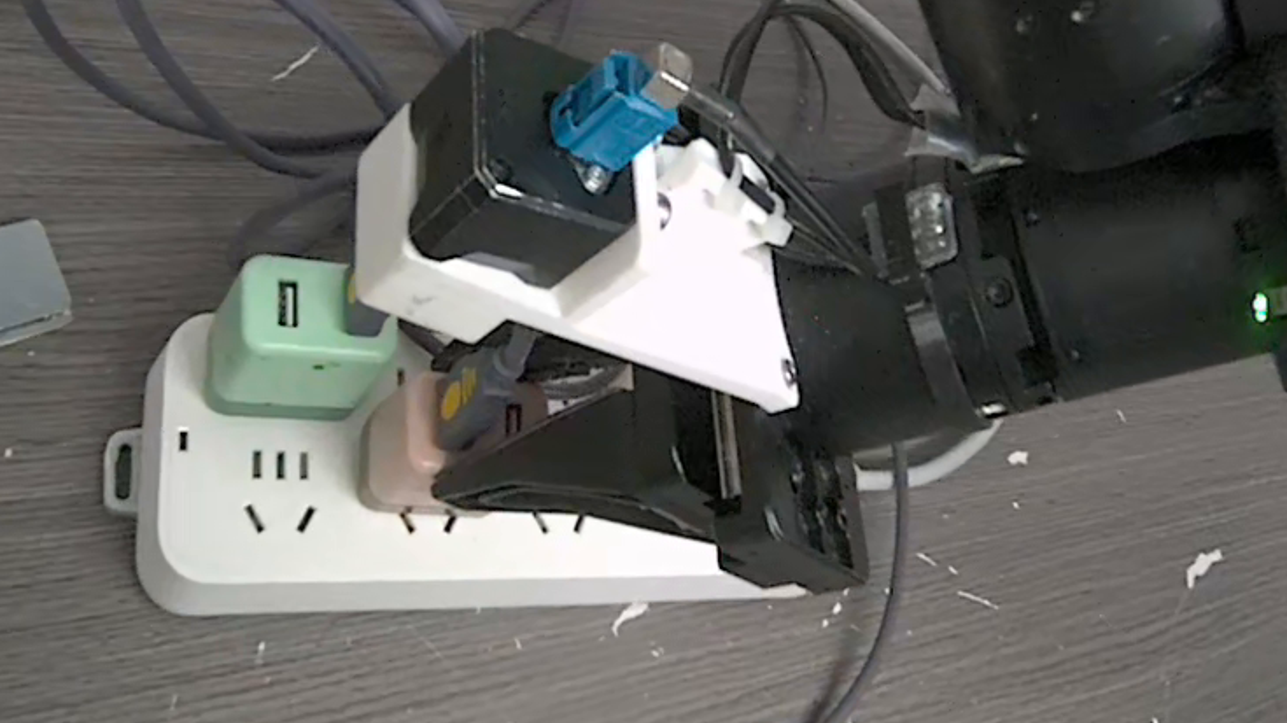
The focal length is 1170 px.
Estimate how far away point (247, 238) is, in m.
0.373
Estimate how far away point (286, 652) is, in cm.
32.8
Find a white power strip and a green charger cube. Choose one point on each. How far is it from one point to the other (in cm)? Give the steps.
White power strip: at (263, 538), depth ≈ 31.3 cm
Green charger cube: at (298, 340), depth ≈ 29.6 cm
Difference across the image ≈ 5.2 cm
Depth difference = 31.3 − 29.6 = 1.7 cm
Straight-line distance = √(difference across the image² + depth difference²) = √(5.2² + 1.7²) = 5.5 cm
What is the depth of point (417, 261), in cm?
19.4
